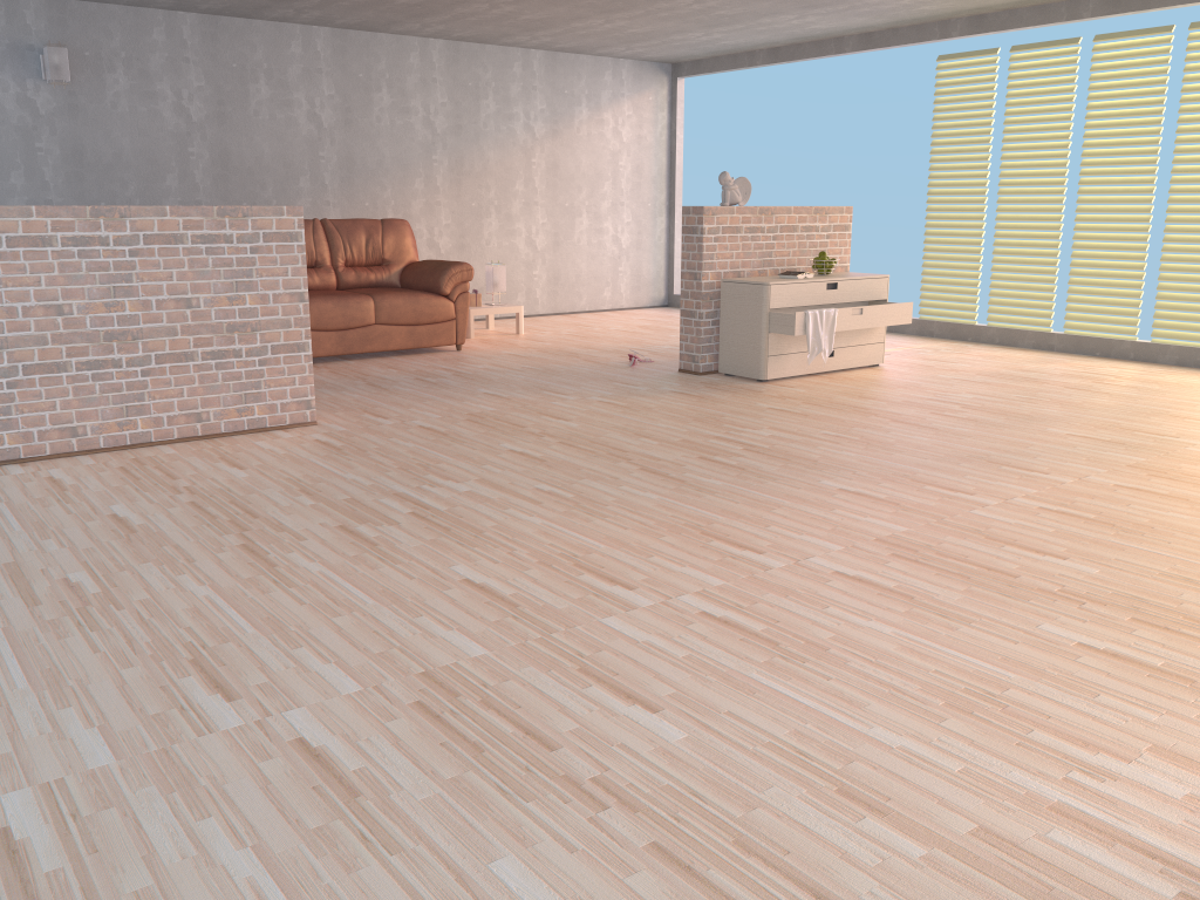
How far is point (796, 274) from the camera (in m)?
6.604
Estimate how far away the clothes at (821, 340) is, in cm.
630.8
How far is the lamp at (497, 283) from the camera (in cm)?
881.1
